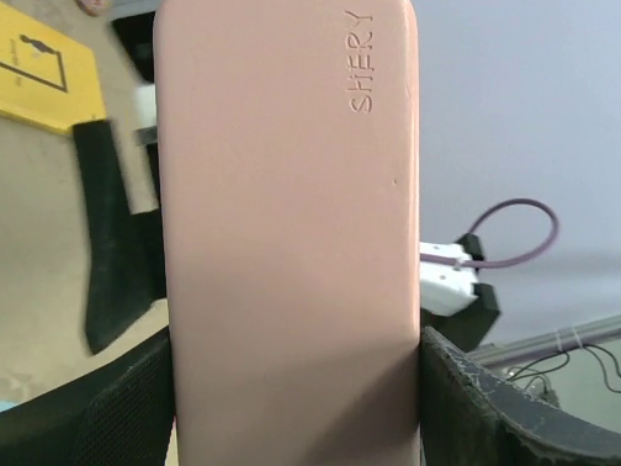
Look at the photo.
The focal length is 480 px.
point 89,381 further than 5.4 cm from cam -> Yes
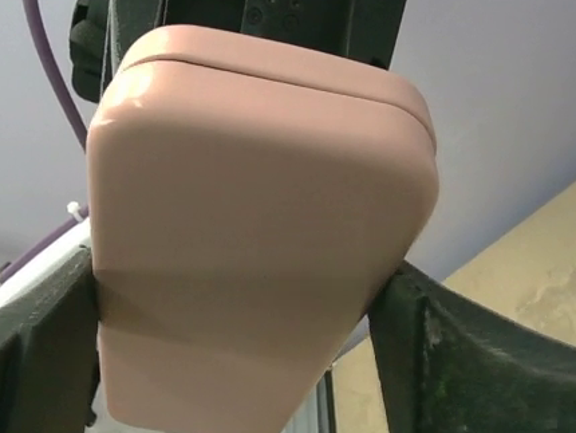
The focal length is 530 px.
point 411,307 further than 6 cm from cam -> Yes
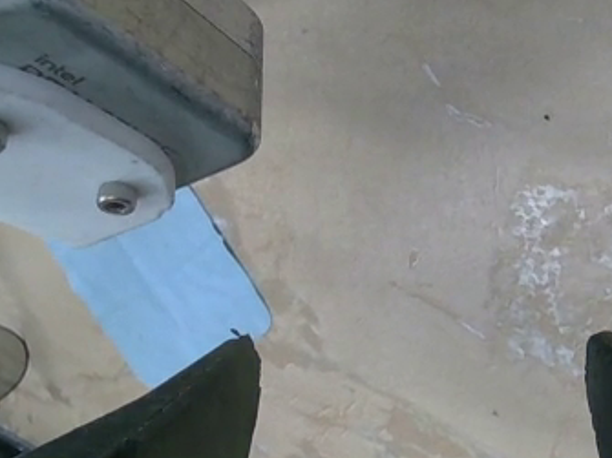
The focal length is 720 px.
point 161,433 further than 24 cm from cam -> No
